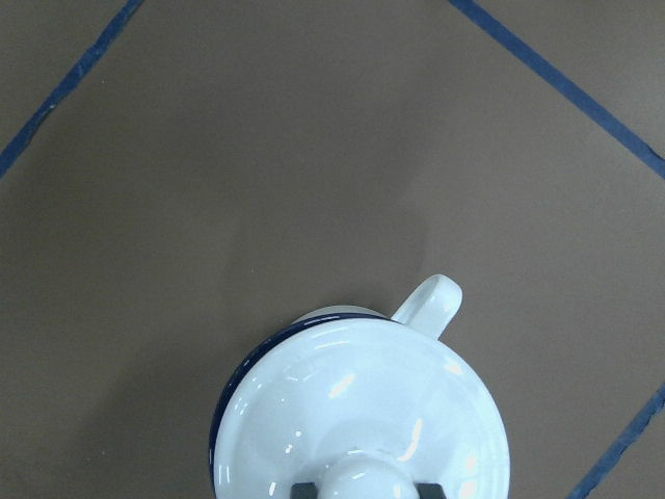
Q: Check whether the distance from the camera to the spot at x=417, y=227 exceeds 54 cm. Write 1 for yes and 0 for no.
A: 0
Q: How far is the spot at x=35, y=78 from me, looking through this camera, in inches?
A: 11.7 in
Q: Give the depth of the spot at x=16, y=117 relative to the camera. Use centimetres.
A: 29.7 cm
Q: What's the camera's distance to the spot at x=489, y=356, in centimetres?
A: 29.0 cm
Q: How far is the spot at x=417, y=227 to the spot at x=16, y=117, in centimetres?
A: 25.6 cm
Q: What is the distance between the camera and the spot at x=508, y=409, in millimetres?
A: 289 mm
